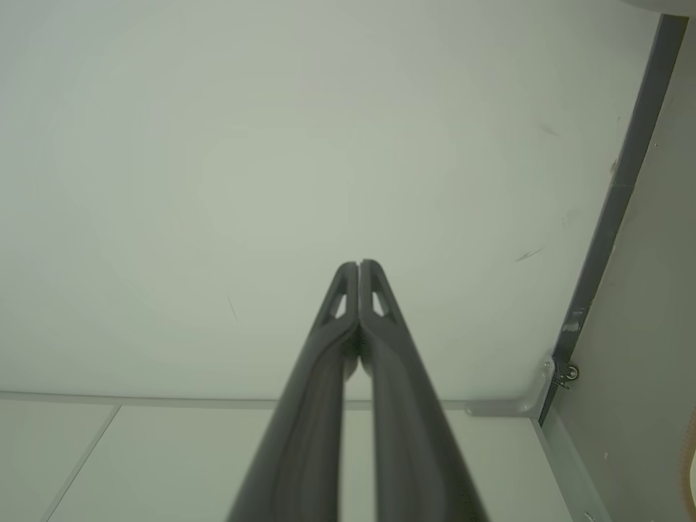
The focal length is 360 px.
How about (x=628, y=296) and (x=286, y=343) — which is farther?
(x=286, y=343)

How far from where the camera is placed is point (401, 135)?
0.703 meters

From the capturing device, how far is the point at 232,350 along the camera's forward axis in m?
0.978

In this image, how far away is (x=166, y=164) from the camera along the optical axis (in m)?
0.726

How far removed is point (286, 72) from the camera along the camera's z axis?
0.648 metres

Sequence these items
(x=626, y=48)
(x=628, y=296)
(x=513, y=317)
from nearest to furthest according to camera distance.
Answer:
(x=626, y=48), (x=628, y=296), (x=513, y=317)

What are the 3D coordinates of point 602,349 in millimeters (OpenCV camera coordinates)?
(607, 210, 838)

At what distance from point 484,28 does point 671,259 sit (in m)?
0.530

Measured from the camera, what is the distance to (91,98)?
0.663m

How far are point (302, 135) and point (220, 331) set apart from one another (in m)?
0.555

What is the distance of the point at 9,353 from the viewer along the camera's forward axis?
99.7 cm

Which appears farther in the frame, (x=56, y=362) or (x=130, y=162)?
(x=56, y=362)

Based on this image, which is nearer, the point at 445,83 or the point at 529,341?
the point at 445,83

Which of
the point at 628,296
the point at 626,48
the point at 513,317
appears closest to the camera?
the point at 626,48

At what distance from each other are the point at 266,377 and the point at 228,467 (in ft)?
0.839

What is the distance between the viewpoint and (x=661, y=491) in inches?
25.18

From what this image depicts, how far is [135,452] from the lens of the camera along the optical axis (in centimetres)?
90.8

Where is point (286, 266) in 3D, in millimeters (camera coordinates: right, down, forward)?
(-146, 12, 847)

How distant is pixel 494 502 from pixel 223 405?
783 millimetres

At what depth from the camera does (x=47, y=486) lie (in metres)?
0.812

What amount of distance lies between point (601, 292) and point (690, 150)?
35.4cm

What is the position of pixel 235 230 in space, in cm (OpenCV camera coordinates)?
(-25.1, -6.7, 80.0)

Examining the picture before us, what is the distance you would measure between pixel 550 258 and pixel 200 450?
1.021m
